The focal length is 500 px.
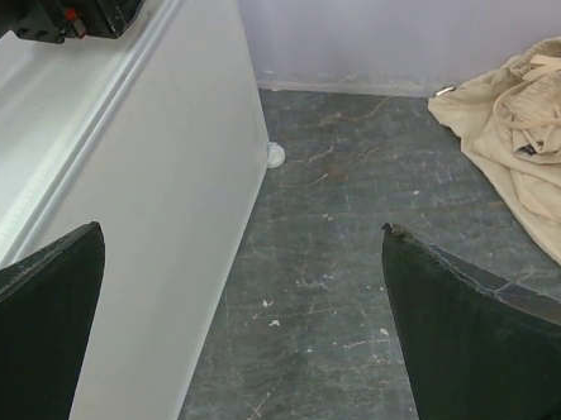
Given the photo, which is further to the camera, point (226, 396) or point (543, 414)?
point (226, 396)

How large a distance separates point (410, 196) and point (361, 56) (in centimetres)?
20.4

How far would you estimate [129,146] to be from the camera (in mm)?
326

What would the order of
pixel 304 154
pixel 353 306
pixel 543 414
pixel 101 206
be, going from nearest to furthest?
pixel 543 414 → pixel 101 206 → pixel 353 306 → pixel 304 154

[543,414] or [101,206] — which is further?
[101,206]

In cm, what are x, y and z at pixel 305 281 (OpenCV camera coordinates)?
(2.7, 7.8, 55.3)

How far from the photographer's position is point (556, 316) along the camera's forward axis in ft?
0.273

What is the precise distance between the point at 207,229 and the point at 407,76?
0.367 meters

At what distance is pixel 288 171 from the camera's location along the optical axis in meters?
0.641

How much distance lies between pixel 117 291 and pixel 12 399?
259 millimetres

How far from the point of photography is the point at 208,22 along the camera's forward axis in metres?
0.407

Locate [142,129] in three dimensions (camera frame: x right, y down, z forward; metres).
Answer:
(-0.096, -0.056, 0.337)

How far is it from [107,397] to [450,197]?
42.7cm

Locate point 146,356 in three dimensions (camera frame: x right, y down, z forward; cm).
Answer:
(-10.9, 11.8, 39.8)

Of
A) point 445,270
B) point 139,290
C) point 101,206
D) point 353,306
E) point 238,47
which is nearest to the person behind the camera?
point 445,270

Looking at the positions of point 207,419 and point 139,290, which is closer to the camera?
point 139,290

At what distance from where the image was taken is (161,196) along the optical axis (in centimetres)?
37.8

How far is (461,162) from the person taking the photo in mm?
614

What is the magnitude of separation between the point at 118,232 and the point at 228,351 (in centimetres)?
23.9

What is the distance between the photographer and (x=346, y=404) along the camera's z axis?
47.8 centimetres

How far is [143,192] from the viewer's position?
35.2 cm

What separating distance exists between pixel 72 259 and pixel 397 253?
3.34 inches

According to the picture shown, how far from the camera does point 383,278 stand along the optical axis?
543 mm
